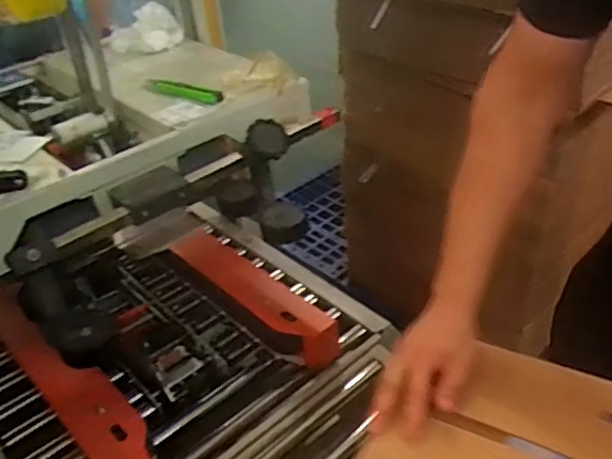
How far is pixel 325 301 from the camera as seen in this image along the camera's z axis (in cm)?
127.6

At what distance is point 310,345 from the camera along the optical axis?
1.090 meters

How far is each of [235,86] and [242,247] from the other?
50.6cm

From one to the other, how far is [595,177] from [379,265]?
752 millimetres

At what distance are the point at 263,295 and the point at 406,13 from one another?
704mm

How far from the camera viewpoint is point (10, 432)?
1131mm

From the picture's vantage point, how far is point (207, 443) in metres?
1.051

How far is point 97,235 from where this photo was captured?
0.857 metres

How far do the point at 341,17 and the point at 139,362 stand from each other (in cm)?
86.9

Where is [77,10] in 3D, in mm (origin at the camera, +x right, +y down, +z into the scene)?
(-338, -325, 951)

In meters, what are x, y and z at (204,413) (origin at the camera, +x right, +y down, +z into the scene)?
(-0.176, 0.320, 1.103)

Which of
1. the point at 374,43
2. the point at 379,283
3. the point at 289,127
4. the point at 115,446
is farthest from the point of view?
the point at 379,283

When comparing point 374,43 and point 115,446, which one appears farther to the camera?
point 374,43

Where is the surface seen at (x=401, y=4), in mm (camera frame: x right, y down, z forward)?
(207, -488, 1358)

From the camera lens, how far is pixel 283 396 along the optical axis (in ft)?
3.601

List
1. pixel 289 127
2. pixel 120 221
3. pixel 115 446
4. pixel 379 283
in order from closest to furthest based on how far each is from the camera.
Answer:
pixel 120 221 → pixel 115 446 → pixel 289 127 → pixel 379 283

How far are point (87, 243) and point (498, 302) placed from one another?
84.5cm

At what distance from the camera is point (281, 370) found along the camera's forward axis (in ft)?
3.743

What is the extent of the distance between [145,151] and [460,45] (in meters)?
0.857

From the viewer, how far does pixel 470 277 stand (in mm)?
697

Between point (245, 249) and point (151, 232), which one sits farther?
point (245, 249)

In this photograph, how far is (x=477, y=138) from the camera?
0.689m

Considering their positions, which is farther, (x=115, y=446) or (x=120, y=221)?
(x=115, y=446)
